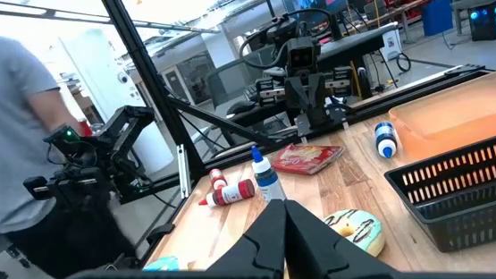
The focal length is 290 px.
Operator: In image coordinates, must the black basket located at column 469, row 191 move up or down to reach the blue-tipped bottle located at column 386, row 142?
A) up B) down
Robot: A) up
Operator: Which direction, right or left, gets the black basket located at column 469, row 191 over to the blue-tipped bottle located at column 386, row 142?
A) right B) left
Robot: B) left
